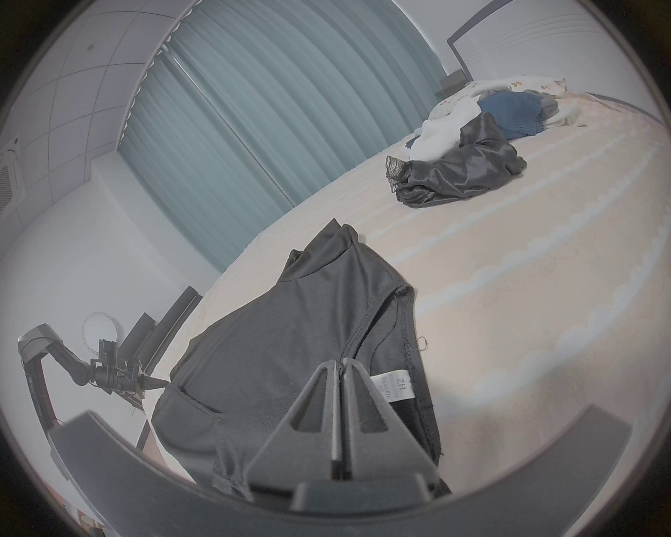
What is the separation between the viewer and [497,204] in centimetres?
15.7

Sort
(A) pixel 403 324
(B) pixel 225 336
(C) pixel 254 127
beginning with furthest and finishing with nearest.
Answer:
1. (C) pixel 254 127
2. (B) pixel 225 336
3. (A) pixel 403 324

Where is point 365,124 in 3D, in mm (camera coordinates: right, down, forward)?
(222, -1085, 1129)

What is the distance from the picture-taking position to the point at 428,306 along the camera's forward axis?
0.447 ft

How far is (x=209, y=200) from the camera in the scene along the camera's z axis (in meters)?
1.64

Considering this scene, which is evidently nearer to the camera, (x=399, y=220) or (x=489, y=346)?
(x=489, y=346)

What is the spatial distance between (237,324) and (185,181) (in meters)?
2.15

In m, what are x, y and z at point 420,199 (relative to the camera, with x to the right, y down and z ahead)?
(0.128, -0.106, 0.249)

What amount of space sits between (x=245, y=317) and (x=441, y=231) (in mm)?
358

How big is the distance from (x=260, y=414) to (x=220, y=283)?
3.122 feet

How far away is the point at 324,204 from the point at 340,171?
86.9cm

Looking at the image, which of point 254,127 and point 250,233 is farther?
point 250,233

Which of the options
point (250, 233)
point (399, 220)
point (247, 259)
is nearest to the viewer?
point (399, 220)

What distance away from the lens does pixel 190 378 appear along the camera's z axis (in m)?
0.28

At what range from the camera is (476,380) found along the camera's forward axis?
0.08m

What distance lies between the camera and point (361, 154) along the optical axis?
1.27 m

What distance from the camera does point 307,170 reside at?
1.39m

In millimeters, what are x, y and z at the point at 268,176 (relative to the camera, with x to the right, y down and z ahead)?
(-592, -823, 1450)

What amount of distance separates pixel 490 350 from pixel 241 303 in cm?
47.4

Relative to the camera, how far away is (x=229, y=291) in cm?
62.3

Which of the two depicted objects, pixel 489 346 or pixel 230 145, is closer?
pixel 489 346

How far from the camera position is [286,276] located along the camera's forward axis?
338 mm

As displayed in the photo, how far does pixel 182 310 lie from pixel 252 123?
2.14m
